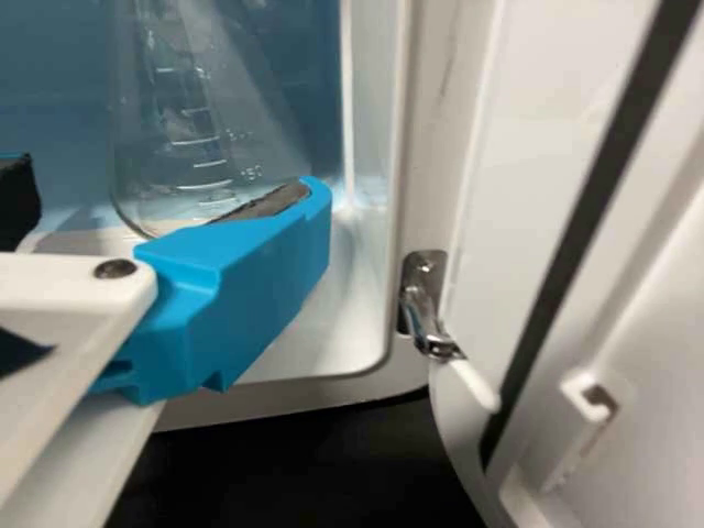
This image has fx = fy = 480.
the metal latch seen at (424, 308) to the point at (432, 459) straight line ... 0.063m.
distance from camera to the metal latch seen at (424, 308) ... 0.130m.
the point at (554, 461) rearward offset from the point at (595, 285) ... 0.025m.
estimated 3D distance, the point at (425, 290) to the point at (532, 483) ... 0.052m.
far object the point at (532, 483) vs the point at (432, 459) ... The point at (432, 459).
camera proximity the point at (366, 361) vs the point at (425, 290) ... The point at (425, 290).
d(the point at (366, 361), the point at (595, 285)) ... 0.095m.
